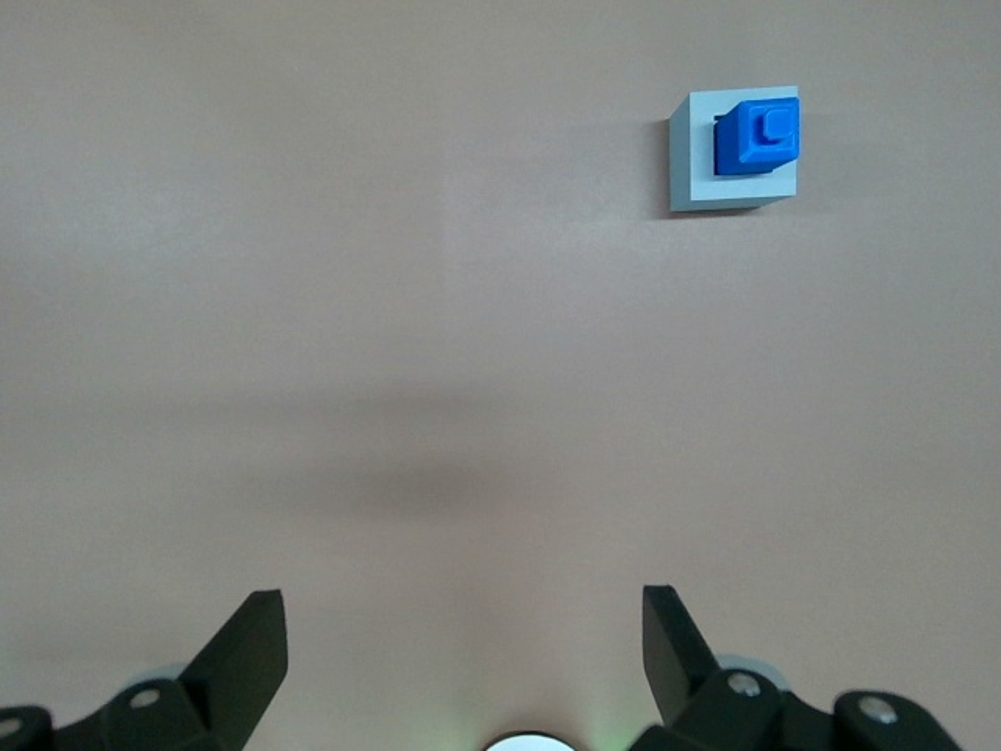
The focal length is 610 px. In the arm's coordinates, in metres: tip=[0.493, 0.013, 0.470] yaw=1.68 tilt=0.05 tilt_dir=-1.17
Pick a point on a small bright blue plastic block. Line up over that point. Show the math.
Small bright blue plastic block: pixel (759, 132)
Spot straight below the gripper: (523, 362)
Error right in the image: about 0.189 m
Error up in the image: about 0.190 m
Image right, in the arm's axes = (cos(yaw), sin(yaw)) = (cos(1.68), sin(1.68)) = (-0.109, 0.994)
Image up, in the arm's axes = (-sin(yaw), cos(yaw)) = (-0.994, -0.109)
Move = error right * image right + error up * image up = 0.189 * (-0.109, 0.994) + 0.190 * (-0.994, -0.109) = (-0.209, 0.167) m
New position = tip + move = (0.493, 0.013) + (-0.209, 0.167) = (0.284, 0.180) m
Length of the move = sqrt((-0.209)^2 + 0.167^2) = 0.268 m
Lined up before the move (within 0.02 m)? 0.268 >= 0.02, so no
